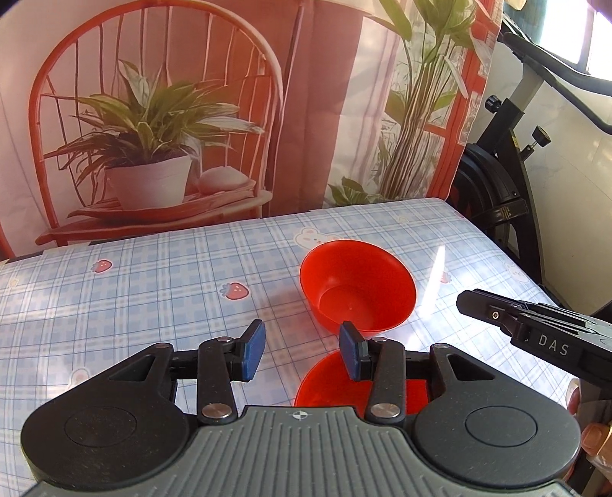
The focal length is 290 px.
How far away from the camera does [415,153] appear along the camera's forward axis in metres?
0.571

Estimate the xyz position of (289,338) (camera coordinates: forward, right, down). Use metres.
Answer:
(0.272, -0.011, 0.079)

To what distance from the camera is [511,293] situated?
0.353 m

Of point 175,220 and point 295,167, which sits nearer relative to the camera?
point 175,220

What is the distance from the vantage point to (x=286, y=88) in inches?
15.27

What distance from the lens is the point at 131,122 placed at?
1.061ft

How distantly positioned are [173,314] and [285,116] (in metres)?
0.345

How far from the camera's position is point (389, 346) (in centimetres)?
9.4

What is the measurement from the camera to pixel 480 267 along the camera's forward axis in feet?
1.270

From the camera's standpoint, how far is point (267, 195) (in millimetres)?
532

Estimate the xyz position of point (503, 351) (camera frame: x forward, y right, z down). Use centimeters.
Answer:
(27.7, 25.4, 11.7)

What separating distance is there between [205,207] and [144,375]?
43.7cm

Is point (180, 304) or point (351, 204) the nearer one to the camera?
point (180, 304)

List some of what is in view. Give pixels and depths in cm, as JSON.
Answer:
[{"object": "exercise bike", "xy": [508, 160], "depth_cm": 59.3}, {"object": "red bowl", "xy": [357, 286], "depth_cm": 31.9}, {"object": "printed backdrop", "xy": [191, 114], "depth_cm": 35.9}, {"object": "table", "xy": [134, 298], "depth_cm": 27.8}]

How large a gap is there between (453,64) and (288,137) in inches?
15.61

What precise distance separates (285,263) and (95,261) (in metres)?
0.256

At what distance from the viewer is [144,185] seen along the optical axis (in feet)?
1.307

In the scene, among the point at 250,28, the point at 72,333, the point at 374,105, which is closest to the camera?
the point at 72,333
